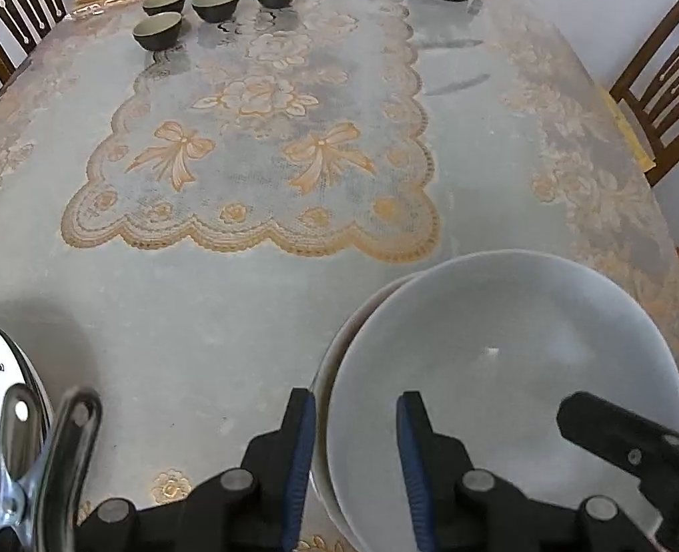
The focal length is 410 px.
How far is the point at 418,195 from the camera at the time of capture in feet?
1.008

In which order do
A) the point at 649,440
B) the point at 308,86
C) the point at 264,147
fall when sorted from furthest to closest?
the point at 308,86 > the point at 264,147 > the point at 649,440

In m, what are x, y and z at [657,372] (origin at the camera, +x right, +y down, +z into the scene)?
(0.111, 0.032, 0.108)

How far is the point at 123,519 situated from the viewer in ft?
0.202

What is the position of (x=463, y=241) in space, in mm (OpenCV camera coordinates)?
(91, -26, 290)

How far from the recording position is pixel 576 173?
34.0 cm

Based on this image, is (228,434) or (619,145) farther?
(619,145)

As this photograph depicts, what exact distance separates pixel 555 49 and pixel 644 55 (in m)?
0.737

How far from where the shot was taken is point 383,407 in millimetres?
140

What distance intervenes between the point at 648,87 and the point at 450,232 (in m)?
1.097

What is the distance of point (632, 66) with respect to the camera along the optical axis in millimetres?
862

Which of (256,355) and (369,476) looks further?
(256,355)

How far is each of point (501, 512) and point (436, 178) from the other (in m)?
0.286

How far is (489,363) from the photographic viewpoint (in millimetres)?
157

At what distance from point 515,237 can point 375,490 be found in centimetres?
23.6

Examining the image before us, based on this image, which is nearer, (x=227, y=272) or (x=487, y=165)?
(x=227, y=272)

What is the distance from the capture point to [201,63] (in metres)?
0.381

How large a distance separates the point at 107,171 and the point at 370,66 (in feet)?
0.912

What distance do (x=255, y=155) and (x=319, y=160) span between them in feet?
0.170

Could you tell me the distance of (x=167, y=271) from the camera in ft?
0.863

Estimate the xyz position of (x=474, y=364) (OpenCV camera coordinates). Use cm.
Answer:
(5.5, 3.6, 15.7)

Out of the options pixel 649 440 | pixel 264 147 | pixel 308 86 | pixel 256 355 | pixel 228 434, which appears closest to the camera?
pixel 649 440

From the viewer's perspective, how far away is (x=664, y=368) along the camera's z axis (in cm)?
10.6
